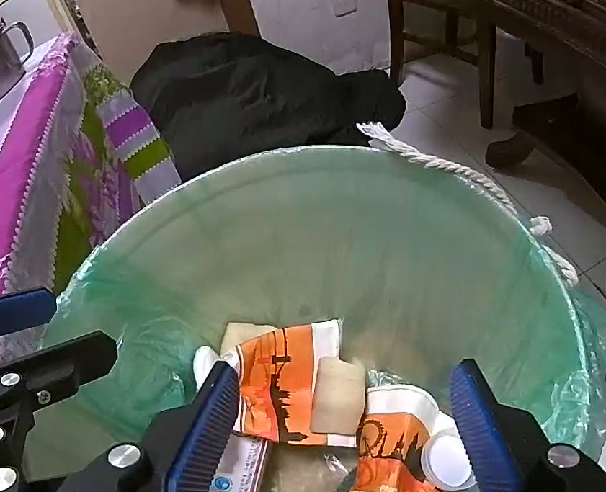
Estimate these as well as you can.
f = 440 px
**Estimate the camera's range to the green plastic bag near x=317, y=240. (Unit: centimetres)**
26.3

**I want the depth gap: how far behind the spot at x=177, y=189 is the spot at x=279, y=332, in centimetres?**
6.1

**closest to cam between the spot at x=537, y=10 and the small white bottle near x=450, y=459?**
small white bottle near x=450, y=459

**What's the depth of the spot at x=100, y=341 in this frame, in centimetres?**
15.2

